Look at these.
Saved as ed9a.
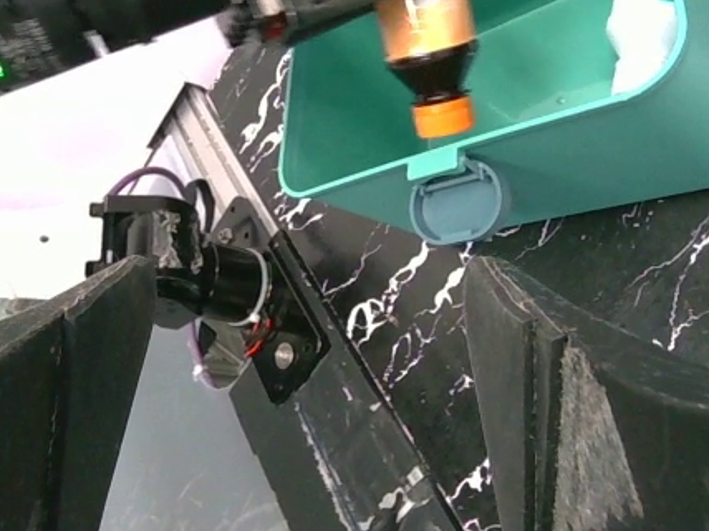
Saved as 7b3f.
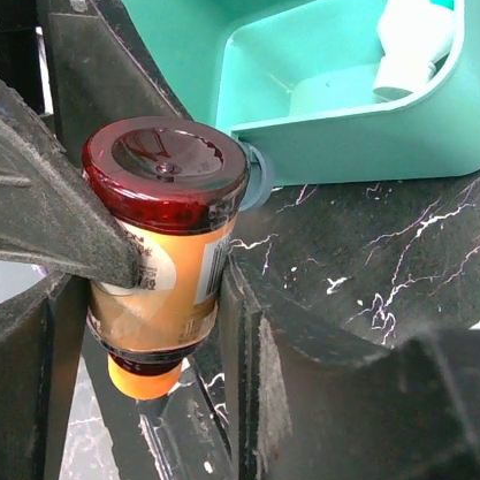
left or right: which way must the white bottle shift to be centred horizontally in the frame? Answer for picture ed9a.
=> Left.
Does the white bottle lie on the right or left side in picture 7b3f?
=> Right.
